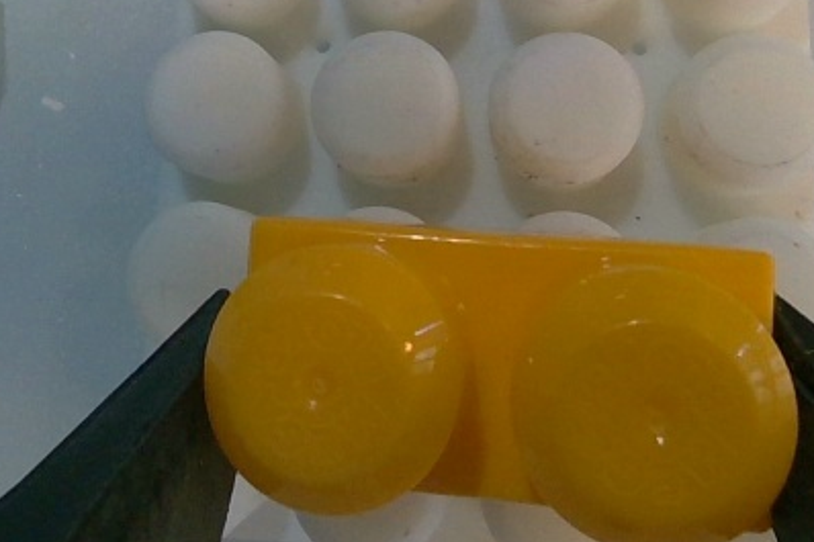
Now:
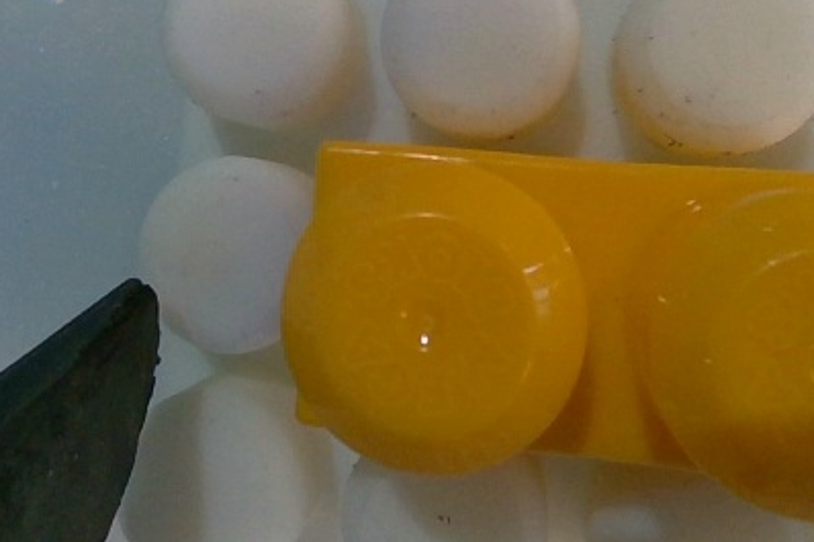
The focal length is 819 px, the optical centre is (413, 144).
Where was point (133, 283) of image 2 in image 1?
on the gripper
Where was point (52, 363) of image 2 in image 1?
on the gripper
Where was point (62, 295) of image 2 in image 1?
[72, 351]
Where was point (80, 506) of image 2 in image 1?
on the gripper
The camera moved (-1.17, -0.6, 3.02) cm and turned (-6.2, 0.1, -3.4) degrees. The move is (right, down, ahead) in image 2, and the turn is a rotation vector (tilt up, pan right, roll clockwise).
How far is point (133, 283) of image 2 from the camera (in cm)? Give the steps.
In image 1: it moves with the camera, so can't triangulate
Estimated depth ≈ 9.8 cm
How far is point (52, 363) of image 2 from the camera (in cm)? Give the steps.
In image 1: it moves with the camera, so can't triangulate
Estimated depth ≈ 8.1 cm
